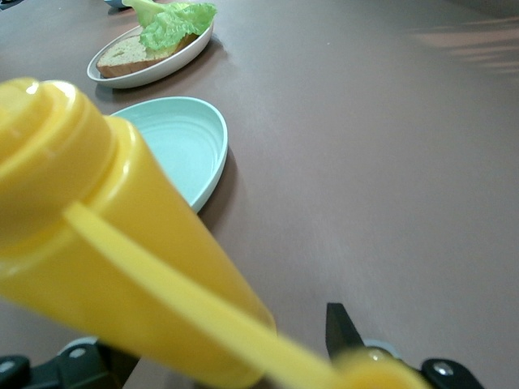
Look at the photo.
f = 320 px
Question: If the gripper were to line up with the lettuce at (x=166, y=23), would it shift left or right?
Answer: left

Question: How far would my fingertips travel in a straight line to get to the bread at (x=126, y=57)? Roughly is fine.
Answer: 42 cm

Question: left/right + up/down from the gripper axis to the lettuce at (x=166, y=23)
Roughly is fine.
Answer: left by 12 cm / up by 26 cm

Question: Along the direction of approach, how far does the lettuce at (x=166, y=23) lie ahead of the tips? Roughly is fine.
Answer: 29 cm

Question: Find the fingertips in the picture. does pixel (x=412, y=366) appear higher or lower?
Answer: lower

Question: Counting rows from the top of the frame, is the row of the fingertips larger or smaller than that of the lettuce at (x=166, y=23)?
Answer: larger

